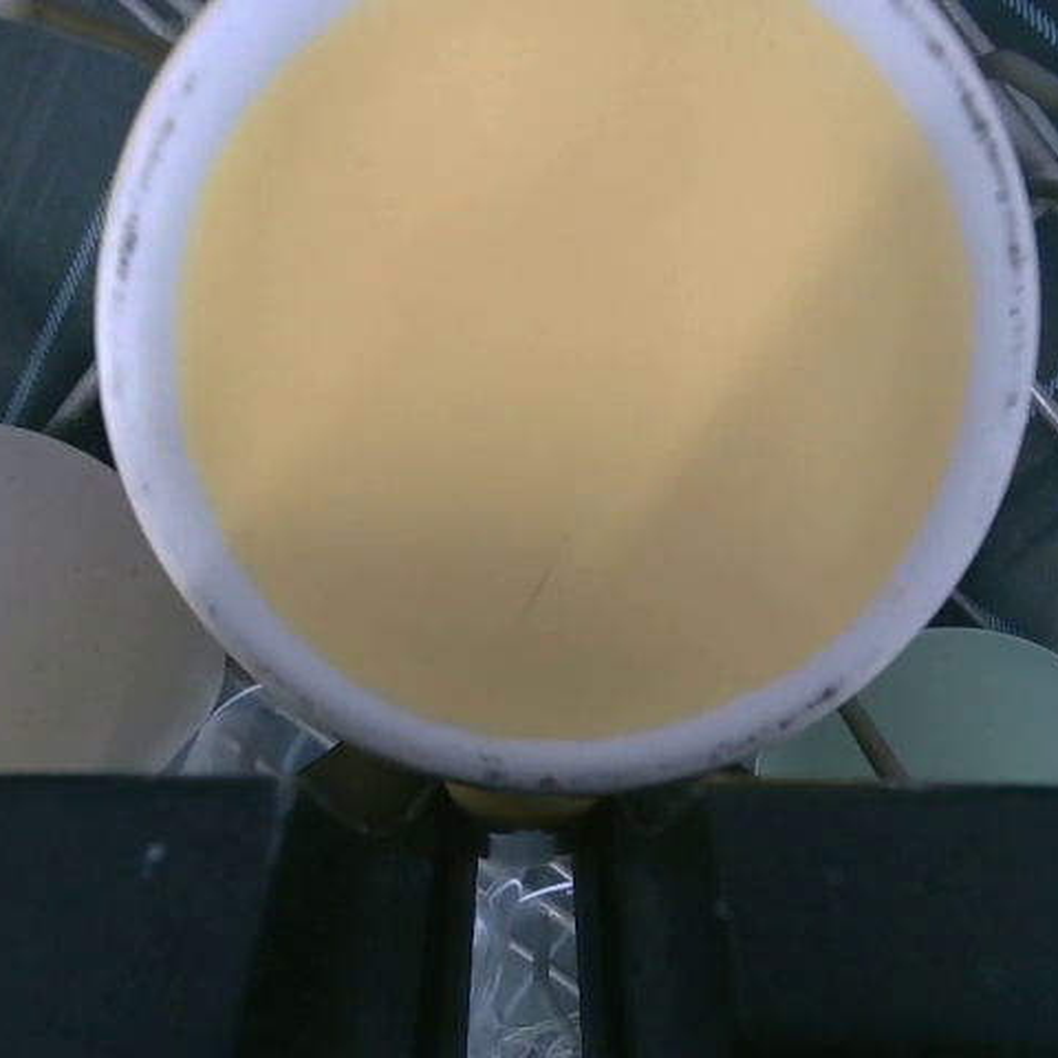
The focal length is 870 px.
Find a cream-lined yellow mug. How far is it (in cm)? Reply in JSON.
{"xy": [567, 351], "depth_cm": 7.1}
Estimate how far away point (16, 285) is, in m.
0.201
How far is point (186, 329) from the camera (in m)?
0.071
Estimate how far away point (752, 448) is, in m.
0.071
